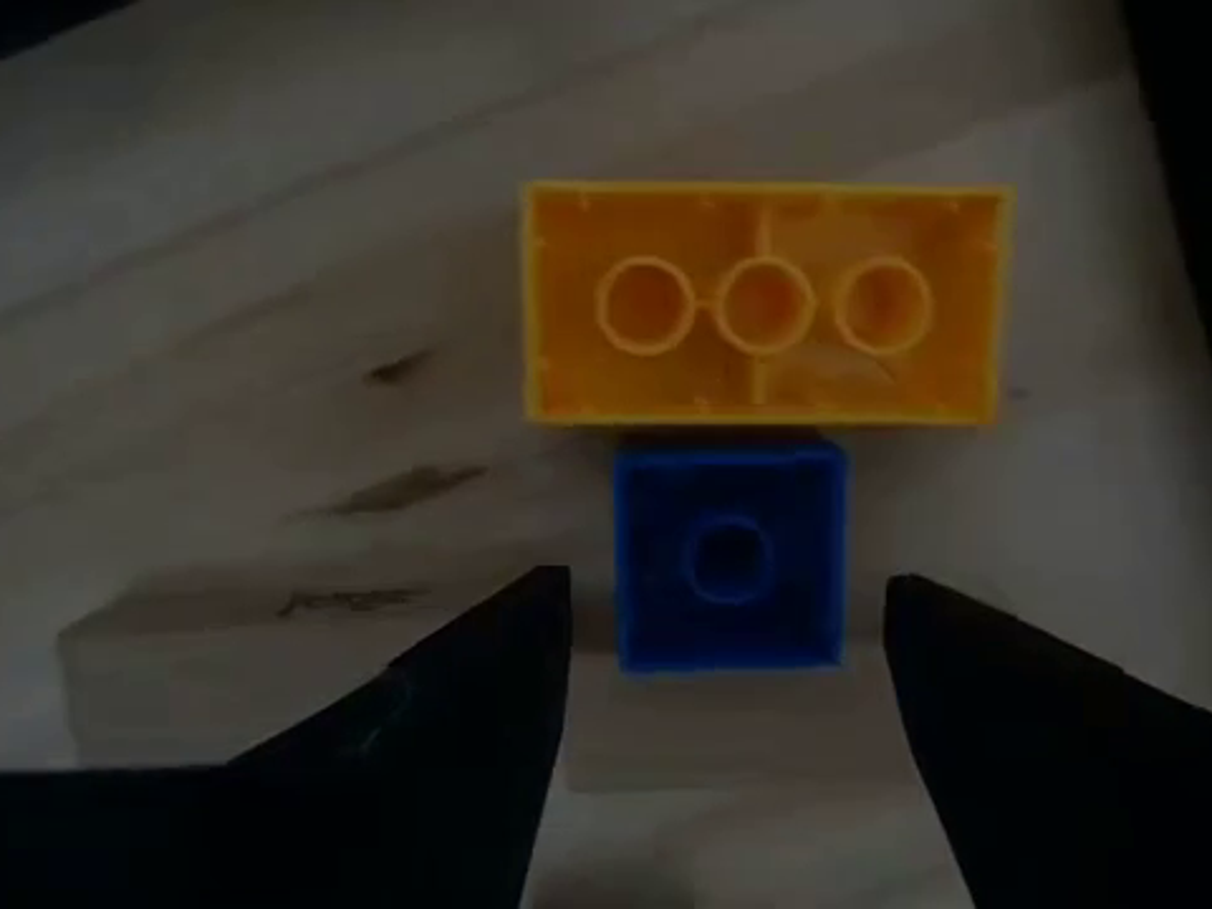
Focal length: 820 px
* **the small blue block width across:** 3.3 cm.
